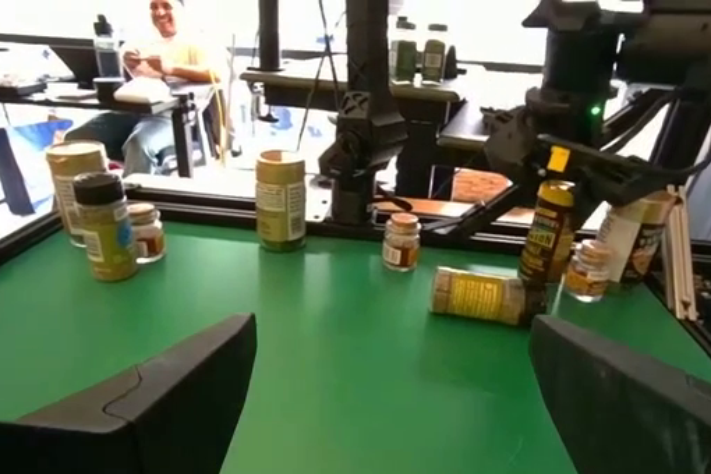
Operator: Would moving the gripper 30 cm in its pointing direction leave it still before the small spice jar at 147,223? (Y/N)
Robot: Y
Operator: What distance is the yellow-lidded spice jar at 280,165 from the robot's fingertips?
Robot: 40.8 cm
Operator: Determine the left-right offset of the small spice jar at 147,223 from the fingertips.
Robot: 23.6 cm left
